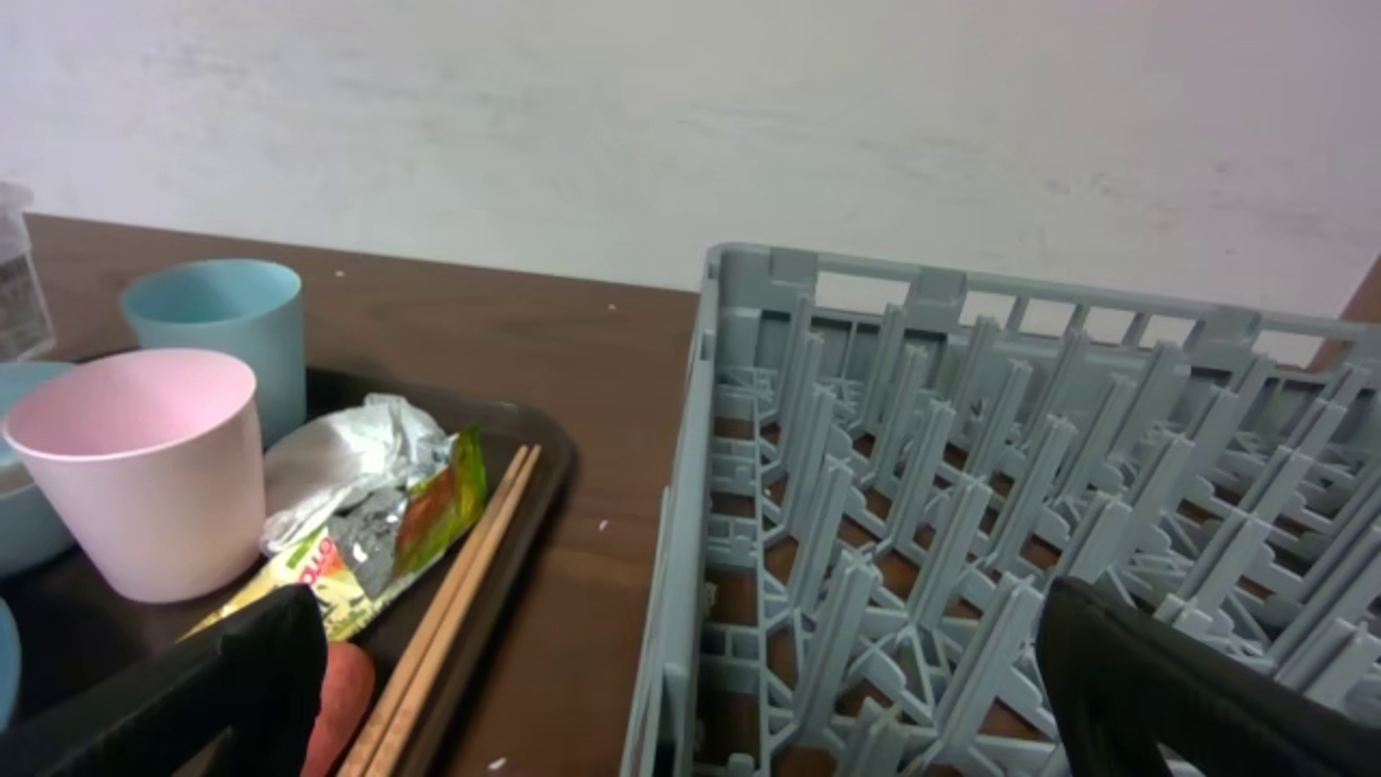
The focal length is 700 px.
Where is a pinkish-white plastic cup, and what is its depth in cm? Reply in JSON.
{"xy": [184, 454], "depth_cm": 24.7}
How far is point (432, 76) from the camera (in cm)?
53.8
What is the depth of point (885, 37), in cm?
50.9
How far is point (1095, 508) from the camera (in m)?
0.302
